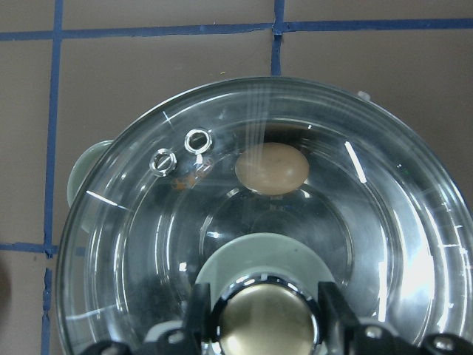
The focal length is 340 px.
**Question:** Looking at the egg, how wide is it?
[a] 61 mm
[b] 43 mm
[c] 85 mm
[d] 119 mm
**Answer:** [a] 61 mm

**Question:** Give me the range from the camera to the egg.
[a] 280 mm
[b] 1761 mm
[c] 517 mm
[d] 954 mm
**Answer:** [a] 280 mm

